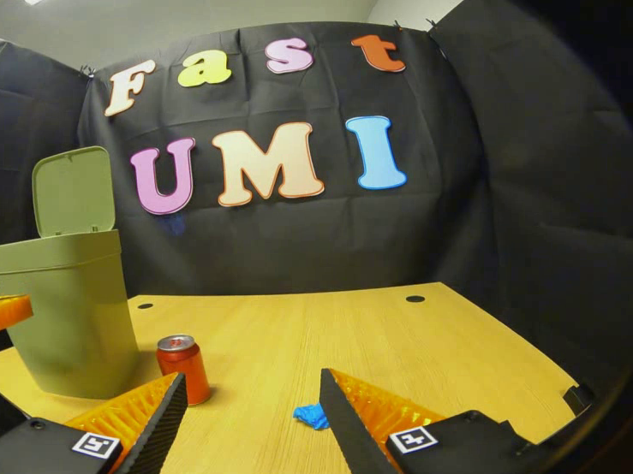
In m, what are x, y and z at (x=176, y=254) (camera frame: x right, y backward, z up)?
(-0.496, -0.923, -0.062)

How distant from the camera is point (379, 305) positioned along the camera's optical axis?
665 millimetres

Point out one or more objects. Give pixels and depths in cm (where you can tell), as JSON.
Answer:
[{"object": "paper", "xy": [311, 415], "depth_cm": 25.7}, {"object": "bin", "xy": [67, 315], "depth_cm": 23.3}, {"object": "can", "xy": [182, 368]}]

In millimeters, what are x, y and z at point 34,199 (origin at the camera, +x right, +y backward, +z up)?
(-525, -336, 113)

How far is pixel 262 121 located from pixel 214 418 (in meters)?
0.95

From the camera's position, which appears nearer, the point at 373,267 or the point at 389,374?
the point at 389,374

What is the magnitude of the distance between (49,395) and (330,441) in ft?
1.40

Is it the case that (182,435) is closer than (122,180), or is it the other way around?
(182,435)

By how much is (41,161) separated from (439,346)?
0.83m

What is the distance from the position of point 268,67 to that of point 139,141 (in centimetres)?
60.9

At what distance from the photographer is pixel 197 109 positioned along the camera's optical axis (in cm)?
89.9

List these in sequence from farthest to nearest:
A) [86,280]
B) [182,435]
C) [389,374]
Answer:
[389,374] → [86,280] → [182,435]

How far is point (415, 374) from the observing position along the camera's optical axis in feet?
1.13

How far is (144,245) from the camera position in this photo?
932 mm

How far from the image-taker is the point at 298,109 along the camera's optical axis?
88.7cm

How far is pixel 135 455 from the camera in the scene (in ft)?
0.15

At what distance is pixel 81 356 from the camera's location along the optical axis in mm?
240

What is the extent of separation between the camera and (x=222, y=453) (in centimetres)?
19.0
